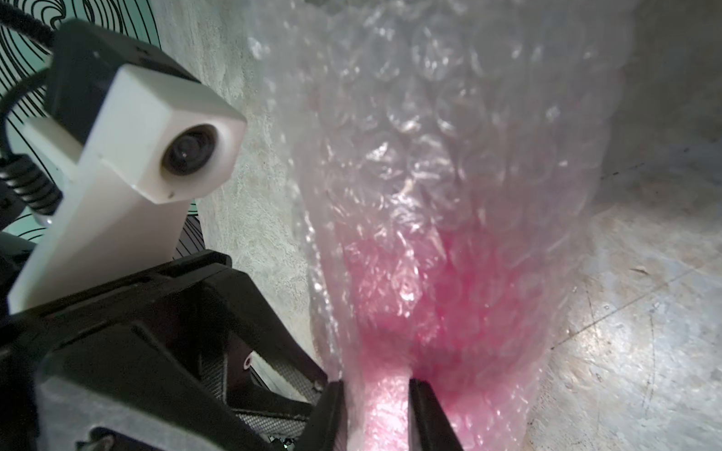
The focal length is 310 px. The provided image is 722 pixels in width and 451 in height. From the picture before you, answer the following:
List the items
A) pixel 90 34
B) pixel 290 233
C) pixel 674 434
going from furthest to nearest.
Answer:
pixel 290 233, pixel 674 434, pixel 90 34

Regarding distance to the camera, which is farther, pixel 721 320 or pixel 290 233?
pixel 290 233

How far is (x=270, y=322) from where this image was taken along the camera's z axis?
0.430 feet

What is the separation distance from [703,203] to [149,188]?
16.5 cm

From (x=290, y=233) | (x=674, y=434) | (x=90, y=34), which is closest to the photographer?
(x=90, y=34)

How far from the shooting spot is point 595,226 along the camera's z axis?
109 millimetres

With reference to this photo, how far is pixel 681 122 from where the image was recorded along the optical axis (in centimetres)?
8.7

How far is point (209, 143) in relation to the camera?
102mm

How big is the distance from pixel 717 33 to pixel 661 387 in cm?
10.7

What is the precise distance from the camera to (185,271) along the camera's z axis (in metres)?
0.15

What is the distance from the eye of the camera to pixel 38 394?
8.4 cm

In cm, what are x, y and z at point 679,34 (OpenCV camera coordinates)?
(8.9, -5.0, 8.3)

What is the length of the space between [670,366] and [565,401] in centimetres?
4.3

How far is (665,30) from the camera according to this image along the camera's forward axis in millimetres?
85

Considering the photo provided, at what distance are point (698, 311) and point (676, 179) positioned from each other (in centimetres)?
4.0

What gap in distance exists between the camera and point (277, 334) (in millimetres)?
127

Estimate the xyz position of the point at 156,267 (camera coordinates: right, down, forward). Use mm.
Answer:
(-90, 17, 138)

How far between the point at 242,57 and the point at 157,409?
0.25 m

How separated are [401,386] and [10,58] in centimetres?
58.8

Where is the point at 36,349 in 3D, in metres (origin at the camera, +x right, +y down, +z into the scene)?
(-0.092, 0.033, 0.089)

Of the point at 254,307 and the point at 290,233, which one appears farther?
the point at 290,233

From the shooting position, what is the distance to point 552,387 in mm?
136

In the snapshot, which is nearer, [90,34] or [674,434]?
[90,34]
